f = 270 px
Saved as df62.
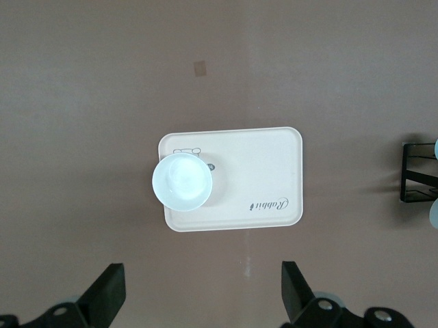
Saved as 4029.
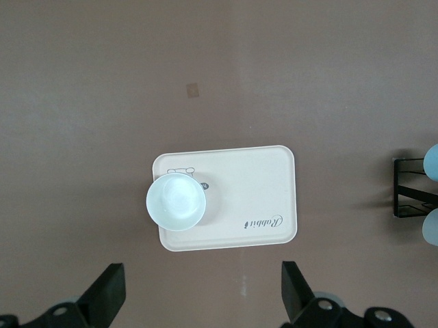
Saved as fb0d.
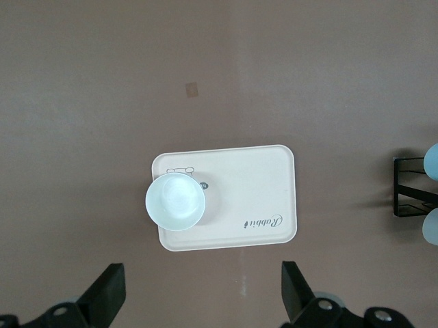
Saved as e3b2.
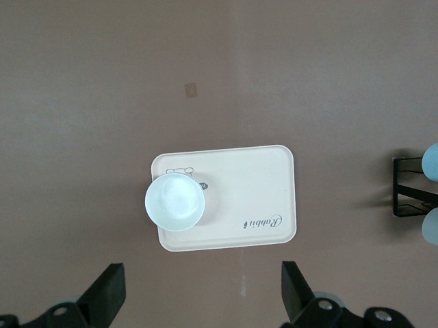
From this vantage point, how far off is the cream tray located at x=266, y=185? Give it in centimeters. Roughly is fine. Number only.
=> 58
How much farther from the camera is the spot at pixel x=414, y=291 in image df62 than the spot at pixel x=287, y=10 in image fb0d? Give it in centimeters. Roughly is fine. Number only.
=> 9
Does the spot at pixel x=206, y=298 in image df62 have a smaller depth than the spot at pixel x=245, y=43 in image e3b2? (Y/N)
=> N
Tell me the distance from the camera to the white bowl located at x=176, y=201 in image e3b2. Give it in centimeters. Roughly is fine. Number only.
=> 57
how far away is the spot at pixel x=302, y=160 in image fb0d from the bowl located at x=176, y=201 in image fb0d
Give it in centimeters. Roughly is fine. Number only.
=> 28
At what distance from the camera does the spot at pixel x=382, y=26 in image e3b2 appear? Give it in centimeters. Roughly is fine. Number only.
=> 54
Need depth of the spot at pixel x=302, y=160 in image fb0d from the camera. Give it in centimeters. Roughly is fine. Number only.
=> 58
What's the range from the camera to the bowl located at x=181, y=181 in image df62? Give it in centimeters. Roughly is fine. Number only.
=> 57
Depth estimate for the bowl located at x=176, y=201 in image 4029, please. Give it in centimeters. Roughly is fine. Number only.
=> 57
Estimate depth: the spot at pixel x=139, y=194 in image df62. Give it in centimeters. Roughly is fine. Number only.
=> 59
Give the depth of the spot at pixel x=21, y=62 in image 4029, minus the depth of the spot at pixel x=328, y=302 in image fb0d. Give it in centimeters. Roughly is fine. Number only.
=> 45
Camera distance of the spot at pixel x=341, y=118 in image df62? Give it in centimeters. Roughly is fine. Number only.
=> 56
